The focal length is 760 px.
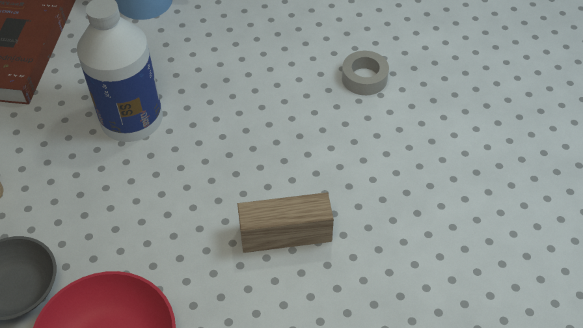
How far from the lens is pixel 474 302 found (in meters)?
0.71

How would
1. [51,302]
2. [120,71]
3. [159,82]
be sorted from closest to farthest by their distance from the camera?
[51,302] → [120,71] → [159,82]

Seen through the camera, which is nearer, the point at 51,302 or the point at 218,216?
the point at 51,302

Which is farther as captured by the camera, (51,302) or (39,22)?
(39,22)

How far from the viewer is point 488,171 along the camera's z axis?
0.80 meters

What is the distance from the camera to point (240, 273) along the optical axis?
2.399ft

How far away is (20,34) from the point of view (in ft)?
2.94

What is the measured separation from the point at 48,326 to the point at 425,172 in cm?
40.3

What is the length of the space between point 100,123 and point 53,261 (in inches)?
7.11

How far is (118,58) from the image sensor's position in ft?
2.42

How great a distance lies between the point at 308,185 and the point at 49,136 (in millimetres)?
291

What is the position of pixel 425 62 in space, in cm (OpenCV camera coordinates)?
(15.8, -12.0, 89.8)

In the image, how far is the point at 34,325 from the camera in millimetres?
668

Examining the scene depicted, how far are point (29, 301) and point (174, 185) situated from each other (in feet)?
0.60

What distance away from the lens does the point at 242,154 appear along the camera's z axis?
818 millimetres

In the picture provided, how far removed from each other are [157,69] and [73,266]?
0.27 meters

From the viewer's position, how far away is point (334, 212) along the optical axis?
772 mm

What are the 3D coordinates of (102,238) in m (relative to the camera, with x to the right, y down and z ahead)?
(-0.188, 0.074, 0.756)

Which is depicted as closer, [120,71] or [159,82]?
[120,71]

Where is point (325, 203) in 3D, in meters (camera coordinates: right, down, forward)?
(0.032, 0.038, 0.728)

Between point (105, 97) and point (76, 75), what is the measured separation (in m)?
0.14

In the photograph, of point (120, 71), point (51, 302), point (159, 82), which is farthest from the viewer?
point (159, 82)

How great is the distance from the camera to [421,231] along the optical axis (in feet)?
2.49
